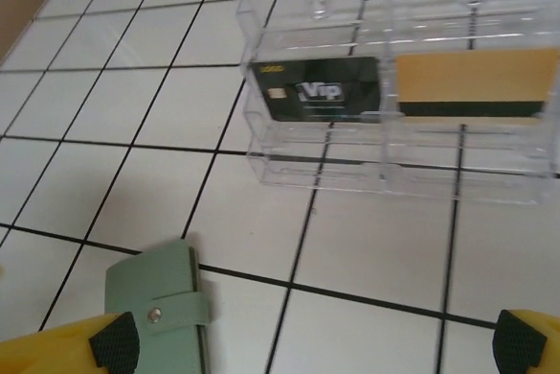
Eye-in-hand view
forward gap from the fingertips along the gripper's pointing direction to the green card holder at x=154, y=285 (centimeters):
14.3
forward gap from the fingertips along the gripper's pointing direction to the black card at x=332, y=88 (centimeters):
18.9
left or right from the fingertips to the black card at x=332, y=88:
right
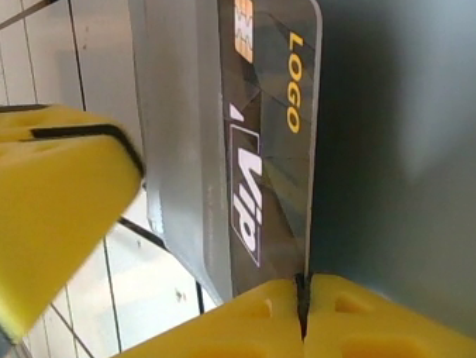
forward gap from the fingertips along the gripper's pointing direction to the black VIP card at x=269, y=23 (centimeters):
1.4
